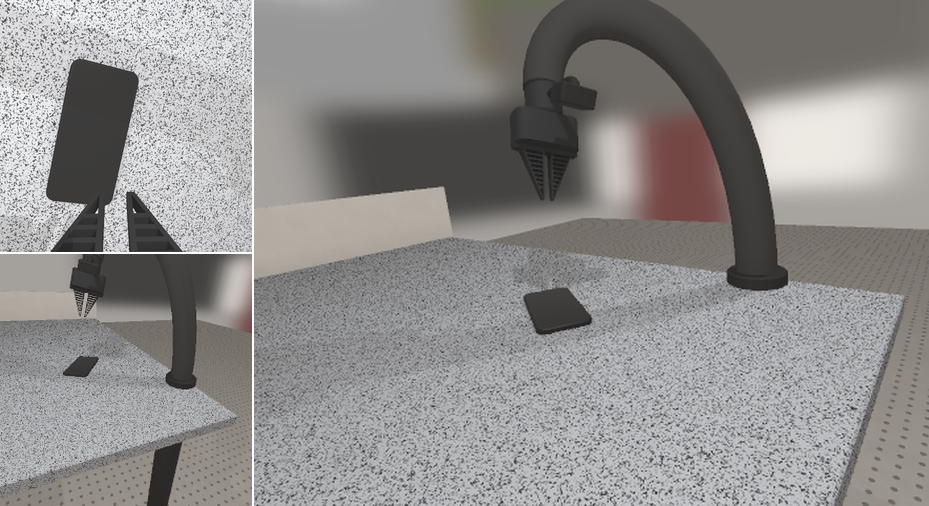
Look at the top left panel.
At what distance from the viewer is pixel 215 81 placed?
1.036 ft

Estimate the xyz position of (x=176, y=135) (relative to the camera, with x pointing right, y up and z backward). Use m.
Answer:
(0.063, -0.013, -0.313)

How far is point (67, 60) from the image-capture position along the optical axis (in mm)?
265

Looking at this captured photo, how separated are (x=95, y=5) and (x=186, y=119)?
0.557ft

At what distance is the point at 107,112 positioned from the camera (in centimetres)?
27.7

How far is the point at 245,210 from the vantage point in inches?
14.14

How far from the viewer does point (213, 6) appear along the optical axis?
0.30 metres

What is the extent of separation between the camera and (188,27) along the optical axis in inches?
11.64

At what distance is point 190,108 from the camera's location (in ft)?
1.02

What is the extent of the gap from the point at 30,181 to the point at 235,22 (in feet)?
1.02

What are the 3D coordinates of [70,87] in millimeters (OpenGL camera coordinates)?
(-59, 41, -262)

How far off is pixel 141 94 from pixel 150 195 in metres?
0.13

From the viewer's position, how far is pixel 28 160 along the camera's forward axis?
0.27 metres

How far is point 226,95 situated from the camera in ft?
1.06

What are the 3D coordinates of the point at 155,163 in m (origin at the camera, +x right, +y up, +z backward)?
(0.037, -0.047, -0.311)
